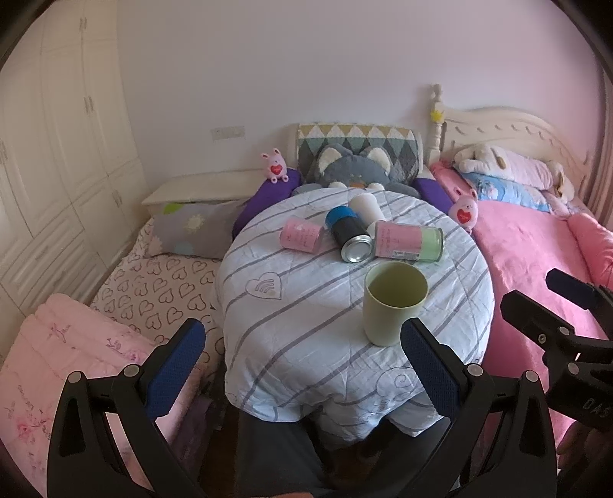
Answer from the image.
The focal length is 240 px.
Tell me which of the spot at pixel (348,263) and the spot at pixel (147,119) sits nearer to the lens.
the spot at pixel (348,263)

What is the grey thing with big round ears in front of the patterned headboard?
A stuffed animal

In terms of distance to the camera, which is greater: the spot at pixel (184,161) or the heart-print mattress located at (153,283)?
the spot at pixel (184,161)

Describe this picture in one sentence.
A wrist or hand-held camera with black gripper fingers looks over a bedroom where several cans and cylindrical containers sit on a rounded surface covered in striped white fabric, with pink bedding on either side and white cupboards on the left.

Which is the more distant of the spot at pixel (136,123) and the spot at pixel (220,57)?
the spot at pixel (136,123)

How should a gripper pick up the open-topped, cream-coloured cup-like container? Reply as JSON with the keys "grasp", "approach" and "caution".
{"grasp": "close the fingers around opposite sides of the outer wall", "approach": "come in from the front with the fingers open wide, keeping clear of the cans behind it", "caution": "squeeze gently and keep it upright, as the wall may bend and the soft surface may let it tip"}

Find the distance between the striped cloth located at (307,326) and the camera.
33.4 centimeters

